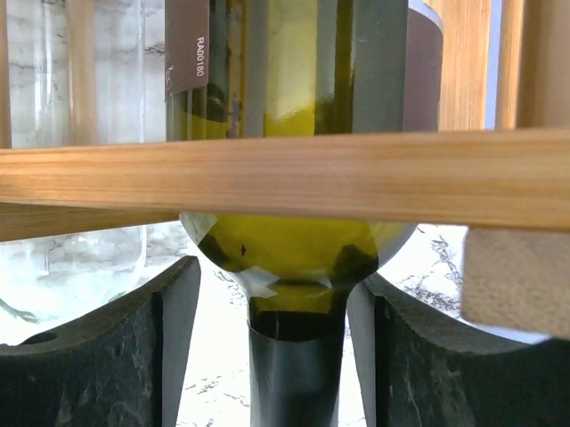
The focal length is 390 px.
Figure out whether the spot at pixel (161, 379) or the spot at pixel (310, 41) is nearer the camera.
a: the spot at pixel (310, 41) b: the spot at pixel (161, 379)
Answer: a
Give me the range from the camera to the spot at pixel (396, 105).
a: 8.2 cm b: 13.0 cm
Answer: a
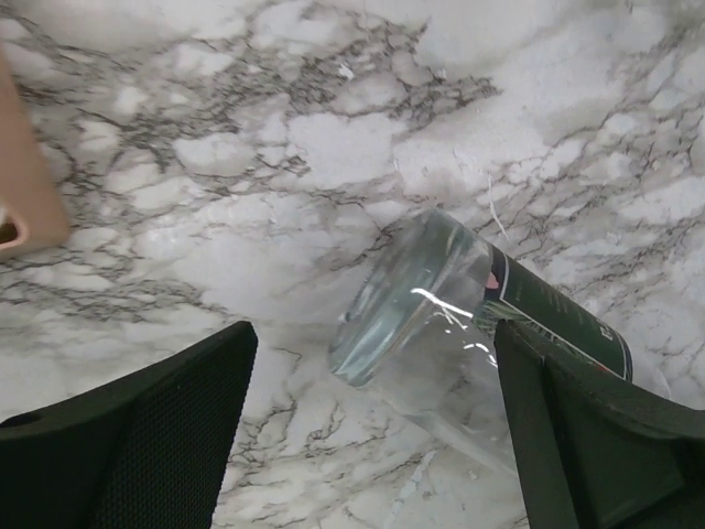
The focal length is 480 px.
Give me the range from the camera to the spot at pixel (326, 391).
a: 52.8 cm b: 27.3 cm
Answer: b
